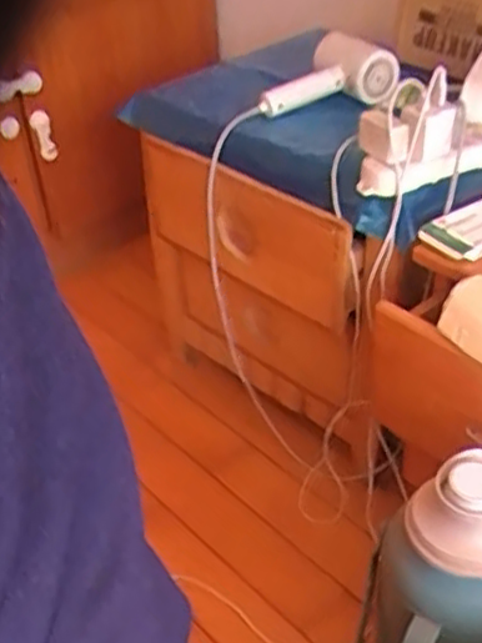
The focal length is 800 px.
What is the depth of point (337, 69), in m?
1.02
